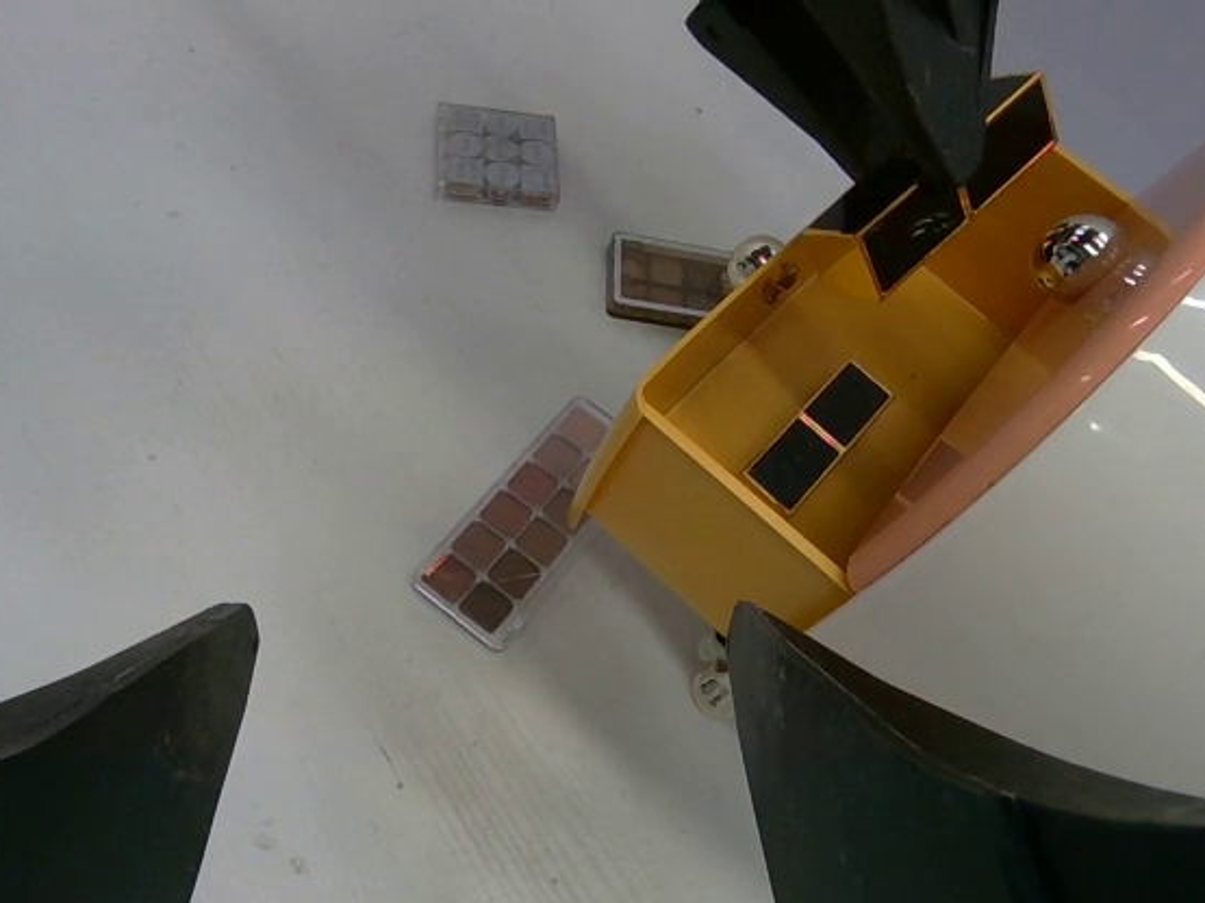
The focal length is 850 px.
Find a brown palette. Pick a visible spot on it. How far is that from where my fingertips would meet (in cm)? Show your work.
Where the fingertips would meet: pixel (490, 628), depth ≈ 14.9 cm
Brown palette: pixel (489, 574), depth ≈ 38.3 cm
Ahead = object depth − fingertip depth = 38.3 − 14.9 = 23.4 cm
Right of the fingertips ≈ -1.0 cm
Down from the fingertips ≈ 0.2 cm
Total distance = √(ahead² + right² + down²) = √(23.4² + (-1.0)² + 0.2²) = 23.4 cm
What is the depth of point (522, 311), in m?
0.453
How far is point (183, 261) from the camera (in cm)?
42.9
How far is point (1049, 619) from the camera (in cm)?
19.1
